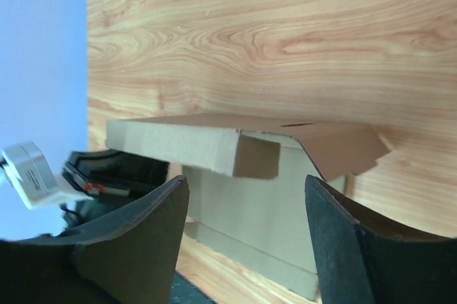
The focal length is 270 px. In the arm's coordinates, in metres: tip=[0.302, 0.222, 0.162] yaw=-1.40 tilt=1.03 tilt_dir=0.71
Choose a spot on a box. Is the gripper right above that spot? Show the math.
Box: pixel (247, 156)
Where the gripper would land: (342, 162)
Offset right in the image ≈ -0.012 m
Offset up in the image ≈ 0.012 m
Image right, in the arm's axes = (cos(yaw), sin(yaw)) = (cos(-1.40), sin(-1.40)) = (0.170, -0.985)
Image up, in the arm's axes = (-sin(yaw), cos(yaw)) = (0.985, 0.170)
Move = offset right × image right + offset up × image up = -0.012 × (0.170, -0.985) + 0.012 × (0.985, 0.170) = (0.010, 0.014) m
Goal = tip + move = (0.302, 0.222) + (0.010, 0.014) = (0.312, 0.236) m
Length of the move = √(0.010² + 0.014²) = 0.017 m
Lined up (within 0.02 m)? 0.017 < 0.02, so yes
